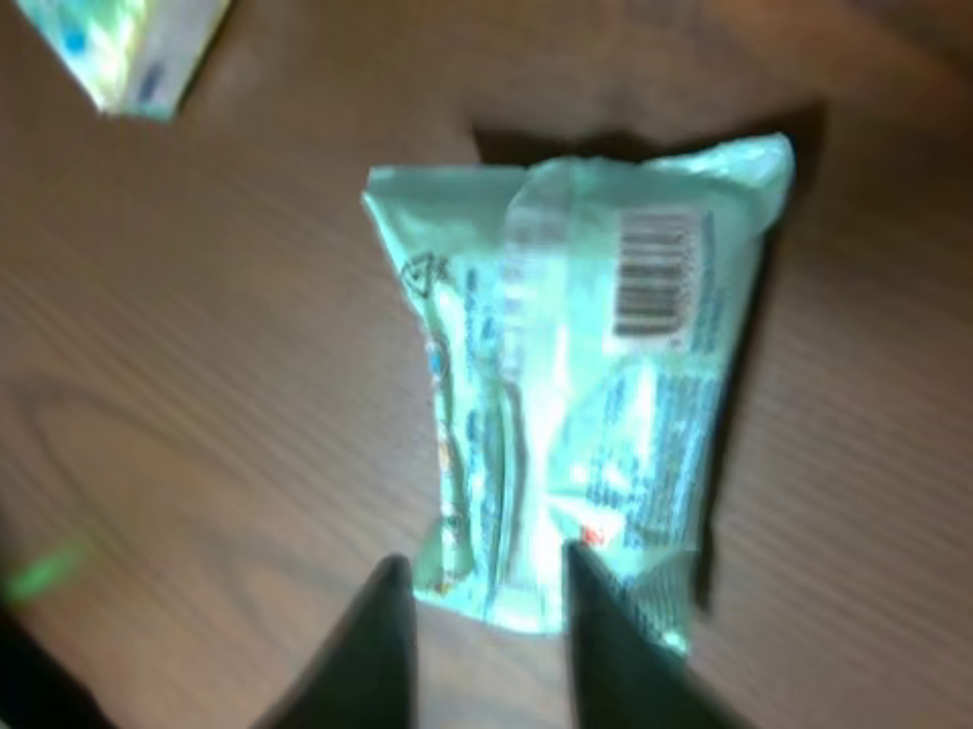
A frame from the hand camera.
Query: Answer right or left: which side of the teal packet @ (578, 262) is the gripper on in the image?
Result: left
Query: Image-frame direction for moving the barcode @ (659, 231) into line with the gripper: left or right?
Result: left
